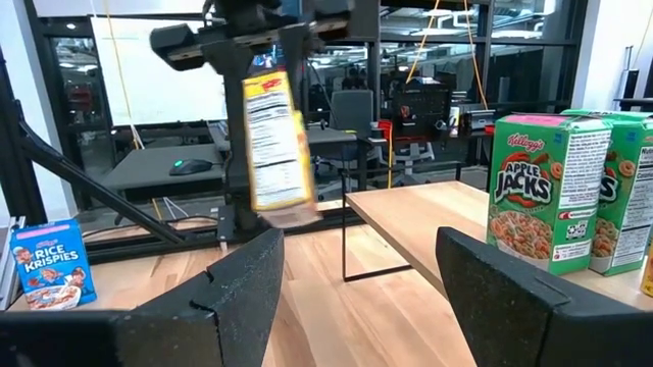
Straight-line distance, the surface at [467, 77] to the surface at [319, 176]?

Roughly 6.7ft.

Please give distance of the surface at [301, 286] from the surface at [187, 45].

approx 1.3ft

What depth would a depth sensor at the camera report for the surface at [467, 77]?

12.3ft or so.

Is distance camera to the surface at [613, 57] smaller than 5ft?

No.

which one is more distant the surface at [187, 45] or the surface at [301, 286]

The surface at [301, 286], I'd say.

